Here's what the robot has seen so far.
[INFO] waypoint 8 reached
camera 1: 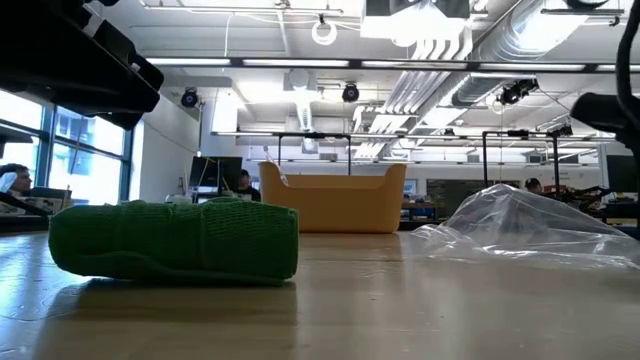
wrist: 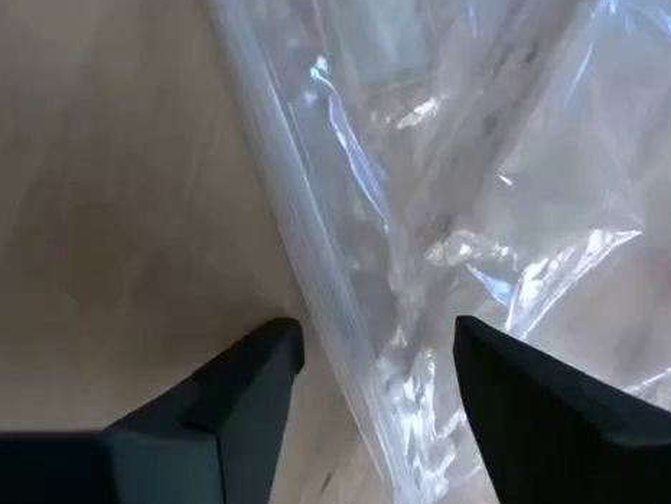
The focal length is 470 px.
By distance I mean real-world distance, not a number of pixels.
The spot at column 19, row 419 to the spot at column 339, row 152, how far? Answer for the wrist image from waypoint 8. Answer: 80mm
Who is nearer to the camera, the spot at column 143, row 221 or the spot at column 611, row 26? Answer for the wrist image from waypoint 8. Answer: the spot at column 143, row 221
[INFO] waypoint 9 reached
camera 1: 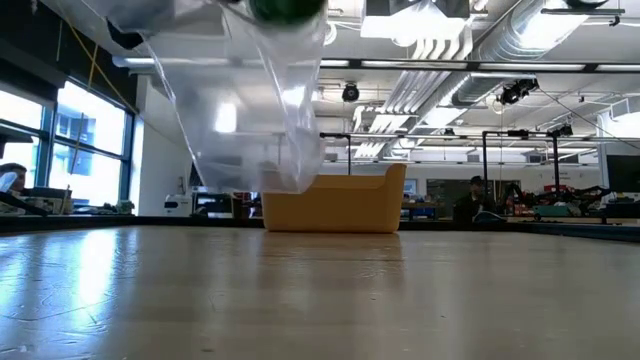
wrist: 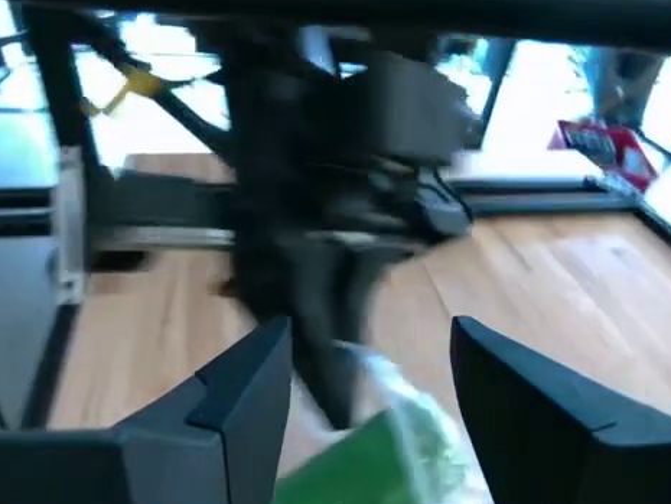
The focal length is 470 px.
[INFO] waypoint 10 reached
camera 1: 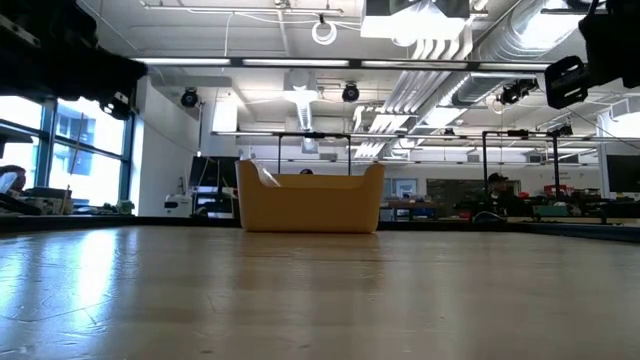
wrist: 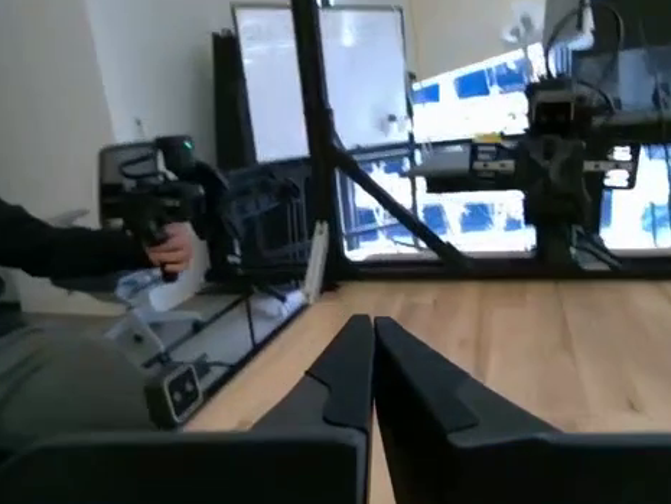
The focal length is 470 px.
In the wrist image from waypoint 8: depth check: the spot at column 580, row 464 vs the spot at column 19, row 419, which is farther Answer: the spot at column 19, row 419
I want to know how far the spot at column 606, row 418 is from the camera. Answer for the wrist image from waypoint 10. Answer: 387mm
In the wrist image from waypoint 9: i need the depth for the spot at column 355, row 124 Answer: 161mm
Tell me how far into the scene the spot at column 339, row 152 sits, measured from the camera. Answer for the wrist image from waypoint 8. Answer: 97mm
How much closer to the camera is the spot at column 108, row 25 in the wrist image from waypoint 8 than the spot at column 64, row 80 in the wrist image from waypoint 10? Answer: 2600mm
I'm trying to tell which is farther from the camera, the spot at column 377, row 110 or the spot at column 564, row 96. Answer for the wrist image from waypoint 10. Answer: the spot at column 377, row 110
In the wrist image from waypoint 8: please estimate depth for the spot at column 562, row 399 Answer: 66mm
